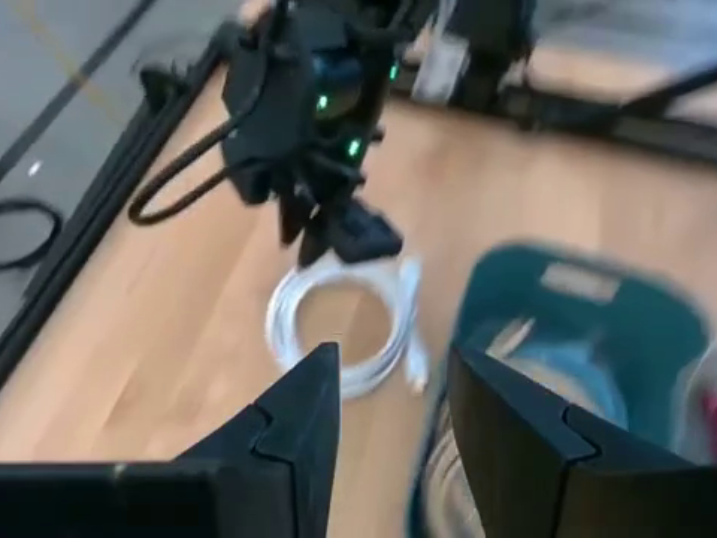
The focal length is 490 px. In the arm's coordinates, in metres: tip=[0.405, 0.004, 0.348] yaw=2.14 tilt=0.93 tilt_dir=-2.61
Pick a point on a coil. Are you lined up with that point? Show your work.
Coil: at (342, 323)
Where the gripper would land if lowered straight down: (343, 527)
Offset right in the picture: about -0.001 m
Offset up in the picture: about 0.186 m
Picture right, in the arm's axes = (cos(yaw), sin(yaw)) = (cos(2.14), sin(2.14)) = (-0.539, 0.842)
Picture up, in the arm's axes = (-sin(yaw), cos(yaw)) = (-0.842, -0.539)
Move = offset right * picture right + offset up * picture up = -0.001 * (-0.539, 0.842) + 0.186 * (-0.842, -0.539) = (-0.156, -0.101) m
Target = tip + move = (0.405, 0.004) + (-0.156, -0.101) = (0.249, -0.097) m
Length of the move = sqrt((-0.156)^2 + (-0.101)^2) = 0.186 m
Lined up (within 0.02 m)? 0.186 >= 0.02, so no
